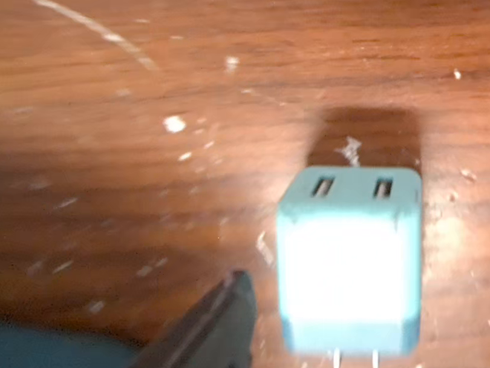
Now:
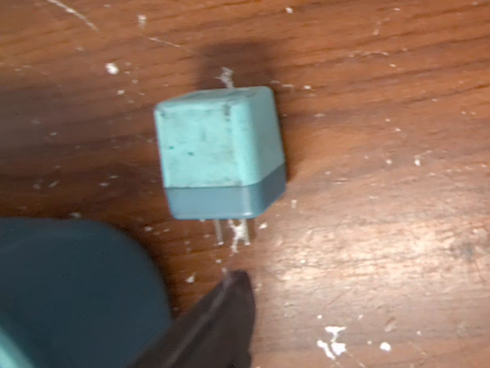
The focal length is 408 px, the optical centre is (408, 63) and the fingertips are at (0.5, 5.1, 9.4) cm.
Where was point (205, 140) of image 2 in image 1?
[357, 259]
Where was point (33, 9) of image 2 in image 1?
[47, 28]
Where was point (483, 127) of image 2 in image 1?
out of view
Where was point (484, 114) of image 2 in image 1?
out of view
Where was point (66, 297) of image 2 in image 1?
out of view
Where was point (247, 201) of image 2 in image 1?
[399, 337]
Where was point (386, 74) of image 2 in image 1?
out of view
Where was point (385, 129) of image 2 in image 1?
out of view
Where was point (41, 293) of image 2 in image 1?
out of view
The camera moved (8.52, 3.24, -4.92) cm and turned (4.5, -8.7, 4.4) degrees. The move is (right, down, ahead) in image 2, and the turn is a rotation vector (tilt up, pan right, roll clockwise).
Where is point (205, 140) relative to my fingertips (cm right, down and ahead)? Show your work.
Match in image 1: (357, 259)
Lens distortion: small
With the camera's turn undone = (357, 259) rotated by (-4.5, 8.7, -4.4) degrees = (435, 300)
Disparity in x = 435 - 205 = 230 px
Pixels from centre = 435 - 408 = 27 px
Depth = (focal length * move right - pixels from centre * move ahead) / disparity = (408 * 8.52 - 27 * (-4.92)) / 230 = (3476.16 - (-132.84)) / 230 = 3609 / 230 = 15.7 cm
Right of the camera: about -7.9 cm
Down from the camera: about 2.8 cm
Offset = (right, down, depth) - fingertips = (-7.9, 2.8, 15.7) - (0.5, 5.1, 9.4) = (-8.4, -2.3, 6.3) cm
If I closed now, would that point be between the fingertips? no
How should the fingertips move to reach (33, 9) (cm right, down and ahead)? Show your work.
Match in image 1: (47, 28)
Lens distortion: small
With the camera's turn undone = (47, 28) rotated by (-4.5, 8.7, -4.4) degrees = (145, 85)
Disparity in x = 145 - 33 = 112 px
Pixels from centre = 145 - 408 = -263 px
Depth = (focal length * move right - pixels from centre * move ahead) / disparity = (408 * 8.52 - (-263) * (-4.92)) / 112 = (3476.16 - 1293.96) / 112 = 2182.2 / 112 = 19.5 cm
Right of the camera: about -18.1 cm
Down from the camera: about -2.4 cm
Offset = (right, down, depth) - fingertips = (-18.1, -2.4, 19.5) - (0.5, 5.1, 9.4) = (-18.6, -7.5, 10.1) cm
If I closed now, would that point be between the fingertips? no
